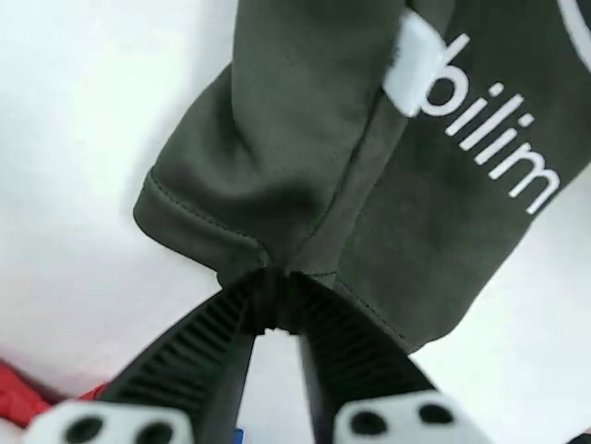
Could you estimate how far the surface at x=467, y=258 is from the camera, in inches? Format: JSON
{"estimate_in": 5.5}
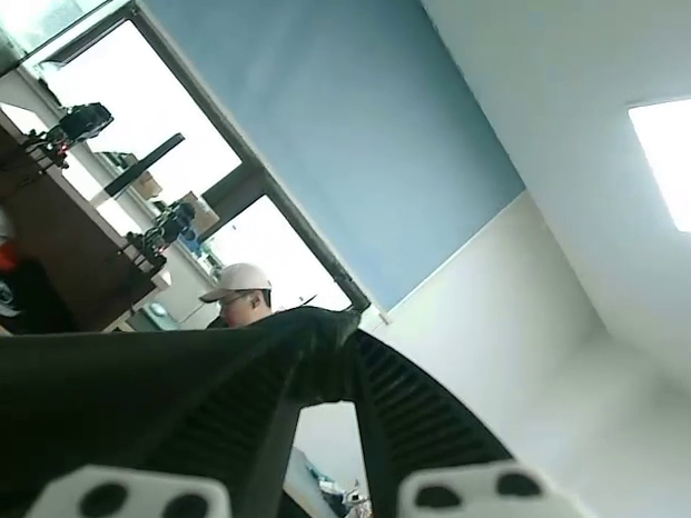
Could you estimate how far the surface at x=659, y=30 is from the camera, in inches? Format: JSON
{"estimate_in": 57.5}
